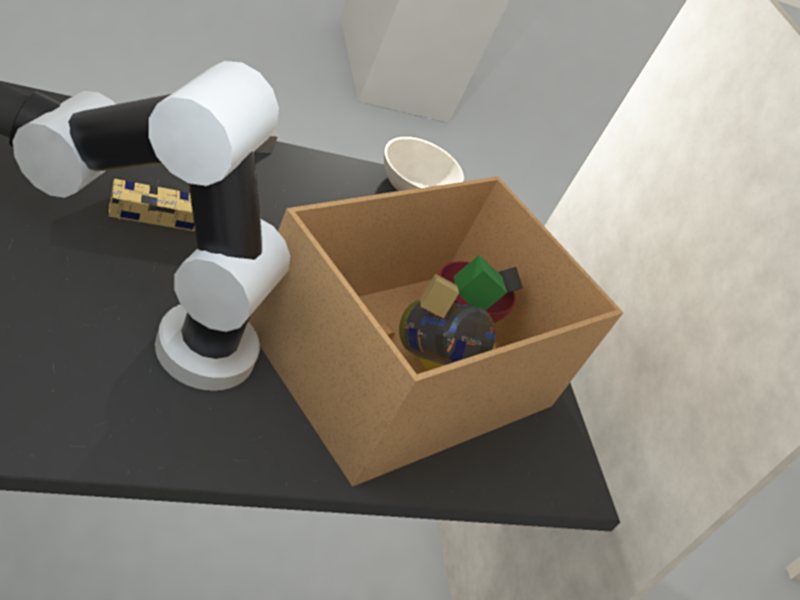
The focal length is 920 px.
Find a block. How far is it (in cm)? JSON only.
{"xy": [439, 296], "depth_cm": 123.6}
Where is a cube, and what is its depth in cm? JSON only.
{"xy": [480, 283], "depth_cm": 127.6}
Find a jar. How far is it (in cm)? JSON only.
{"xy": [446, 333], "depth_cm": 124.3}
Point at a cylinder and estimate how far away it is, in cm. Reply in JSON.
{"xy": [511, 279], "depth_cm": 137.2}
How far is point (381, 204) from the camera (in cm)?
130.2
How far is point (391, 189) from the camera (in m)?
1.707
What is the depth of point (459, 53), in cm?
336.7
